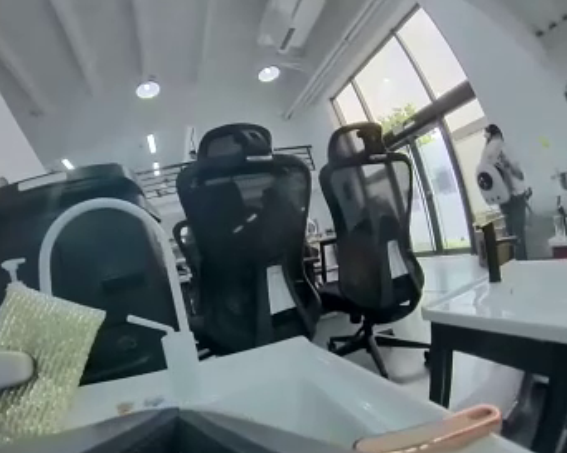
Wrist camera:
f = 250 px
Q: How far from the spot at pixel (65,161) is the scrubber at (52,339) (metres)?
A: 5.57 metres
Q: How far from the spot at pixel (183,130) is the spot at pixel (299,67) (metres)?
A: 2.82 metres
Q: How far from the spot at pixel (53,112) is the spot at pixel (397,136) (metres)?
A: 6.75 metres
Q: How far from the spot at pixel (121,143) is the spot at pixel (77,146) (metres)?
A: 0.92 metres
Q: Tell me the distance from the camera to the scrubber at (52,339). (in metres)
A: 0.12 metres
